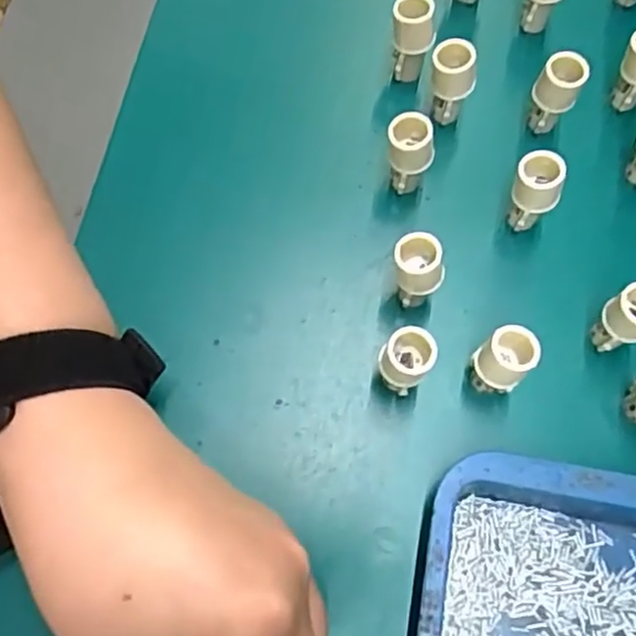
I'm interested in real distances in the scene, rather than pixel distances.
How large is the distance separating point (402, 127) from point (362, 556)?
0.18 meters

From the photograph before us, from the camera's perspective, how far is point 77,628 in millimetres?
193

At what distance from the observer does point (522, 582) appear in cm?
25.5

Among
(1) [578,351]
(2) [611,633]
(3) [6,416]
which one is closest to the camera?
(3) [6,416]

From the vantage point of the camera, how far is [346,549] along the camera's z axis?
0.26 m

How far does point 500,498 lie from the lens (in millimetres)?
263

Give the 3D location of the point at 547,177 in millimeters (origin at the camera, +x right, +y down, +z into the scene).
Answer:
(96, -59, 276)

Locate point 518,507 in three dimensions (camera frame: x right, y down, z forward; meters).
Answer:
(0.080, 0.076, 0.263)

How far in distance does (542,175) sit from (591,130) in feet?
0.25

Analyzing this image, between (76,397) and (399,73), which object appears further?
(399,73)

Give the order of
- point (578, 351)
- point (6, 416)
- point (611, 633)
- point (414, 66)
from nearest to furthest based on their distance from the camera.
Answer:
1. point (6, 416)
2. point (611, 633)
3. point (578, 351)
4. point (414, 66)

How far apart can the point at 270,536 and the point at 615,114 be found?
0.27 meters

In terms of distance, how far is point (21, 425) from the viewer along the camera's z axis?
0.20 m

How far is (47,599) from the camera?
0.638 ft

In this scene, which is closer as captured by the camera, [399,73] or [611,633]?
[611,633]

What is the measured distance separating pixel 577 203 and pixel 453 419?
0.12m

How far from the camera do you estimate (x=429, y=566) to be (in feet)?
0.79

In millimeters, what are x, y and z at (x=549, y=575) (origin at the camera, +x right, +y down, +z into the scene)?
(90, 101, 256)

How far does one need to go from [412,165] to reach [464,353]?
8.6cm

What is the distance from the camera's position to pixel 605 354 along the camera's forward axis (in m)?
0.29

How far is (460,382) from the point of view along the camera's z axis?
11.46 inches

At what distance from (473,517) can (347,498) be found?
50 millimetres
